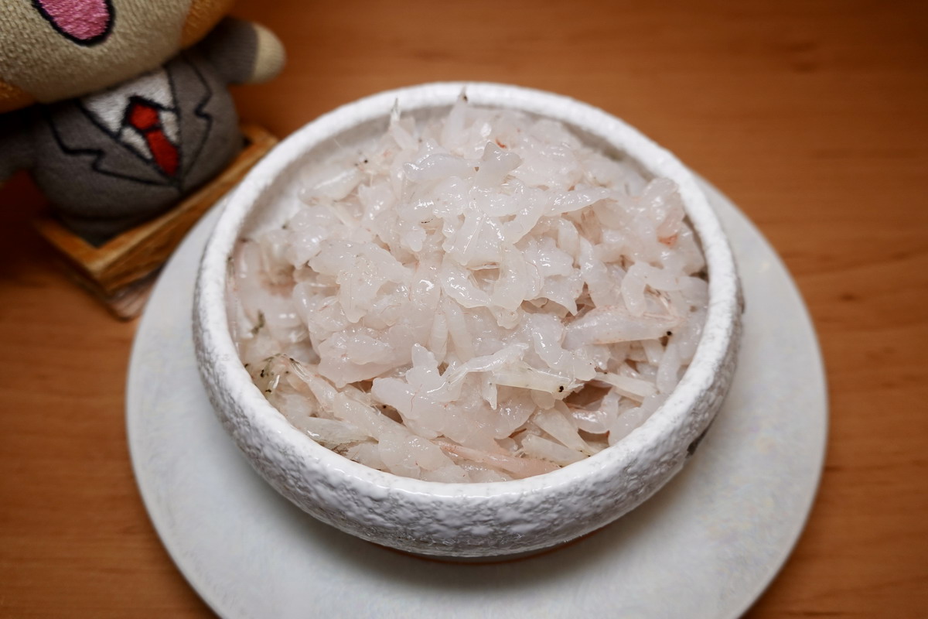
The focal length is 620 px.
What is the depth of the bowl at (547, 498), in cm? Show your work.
Opposite edges: (193, 320), (741, 320)
True size: about 15.8 cm
Size in the image = 741 - 193 = 548 px
Distance = focal length * true size / size in the image = 620 * 15.8 / 548 = 17.9 cm
